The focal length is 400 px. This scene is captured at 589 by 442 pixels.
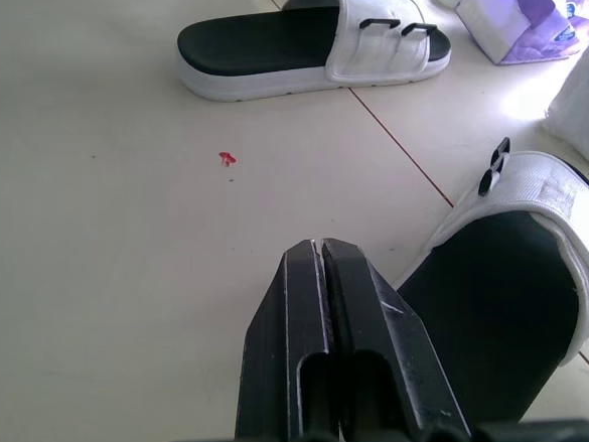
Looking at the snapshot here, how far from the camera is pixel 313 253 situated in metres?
0.09

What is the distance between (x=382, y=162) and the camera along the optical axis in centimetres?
30.2

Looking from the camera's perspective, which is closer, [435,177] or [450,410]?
[450,410]

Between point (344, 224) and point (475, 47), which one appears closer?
point (344, 224)

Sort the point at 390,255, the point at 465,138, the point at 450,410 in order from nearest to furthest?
1. the point at 450,410
2. the point at 390,255
3. the point at 465,138

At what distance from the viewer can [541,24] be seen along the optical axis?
388 millimetres

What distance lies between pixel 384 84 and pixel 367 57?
0.04 m

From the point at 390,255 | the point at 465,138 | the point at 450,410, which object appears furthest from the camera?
the point at 465,138

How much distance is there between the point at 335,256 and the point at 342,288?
1.0cm

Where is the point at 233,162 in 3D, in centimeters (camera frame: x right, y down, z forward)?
(-4.2, -4.0, 27.1)

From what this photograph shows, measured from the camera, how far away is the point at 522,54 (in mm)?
419

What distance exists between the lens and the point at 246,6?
39.4 centimetres

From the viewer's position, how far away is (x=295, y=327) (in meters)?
0.07

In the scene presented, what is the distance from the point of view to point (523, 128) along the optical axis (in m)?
0.37

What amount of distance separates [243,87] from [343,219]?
0.13 meters

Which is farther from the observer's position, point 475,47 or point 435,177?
point 475,47

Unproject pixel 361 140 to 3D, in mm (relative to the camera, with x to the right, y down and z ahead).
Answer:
(53, -63, 312)

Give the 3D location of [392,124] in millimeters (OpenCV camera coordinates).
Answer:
(82, -81, 331)

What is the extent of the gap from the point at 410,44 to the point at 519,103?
0.15 m

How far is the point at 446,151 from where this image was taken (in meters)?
0.33

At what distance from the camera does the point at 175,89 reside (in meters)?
0.30

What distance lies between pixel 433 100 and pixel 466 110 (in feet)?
0.11

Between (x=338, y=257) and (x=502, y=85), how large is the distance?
1.372 feet
